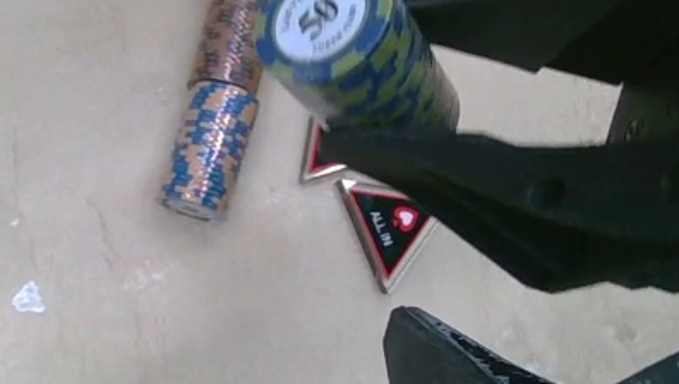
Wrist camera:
In this image, the depth of the spot at pixel (354,381) is roughly 43 cm.
The distance separating the spot at pixel (354,381) and the spot at pixel (223,204) is roughly 13 cm.
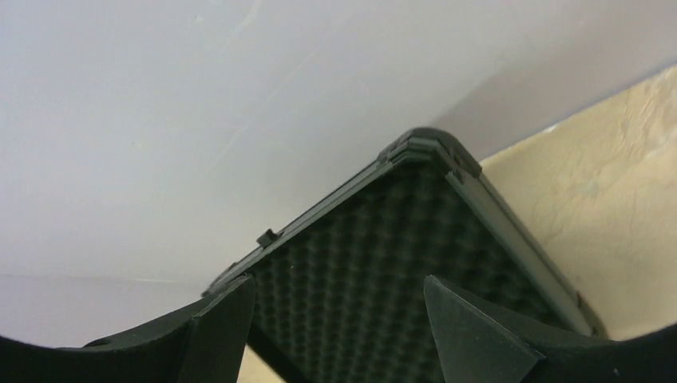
In this image, the depth of the spot at pixel (164,223) is roughly 47 cm.
The distance separating the spot at pixel (600,98) and the spot at pixel (566,215) is roughly 11 cm.
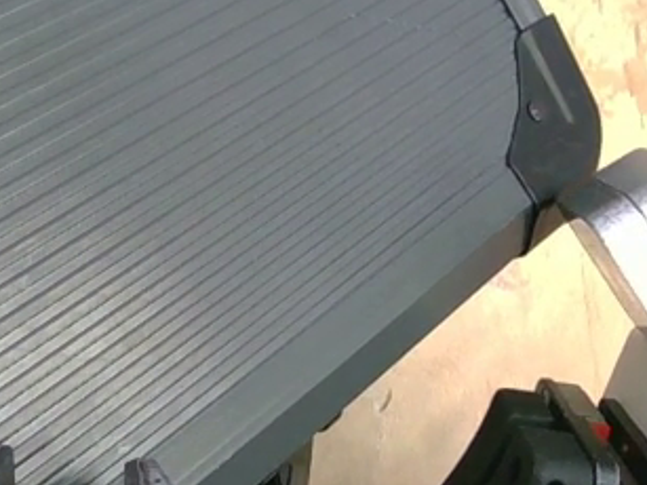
In this image, the depth of the spot at pixel (100,133) is roughly 17 cm.
The distance separating the spot at pixel (260,201) and the spot at pixel (361,11) is roughly 6 cm.
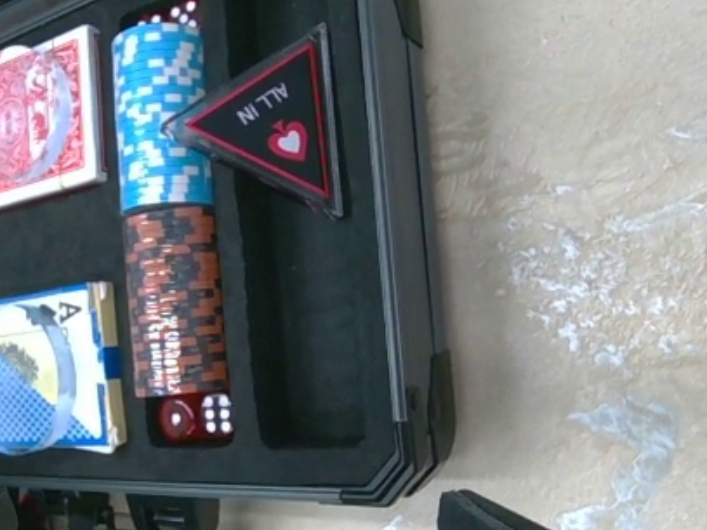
In this image, the depth of the spot at pixel (353,204) is roughly 25 cm.
The distance separating the spot at pixel (629,339) and the spot at pixel (322,510) is roughly 14 cm.
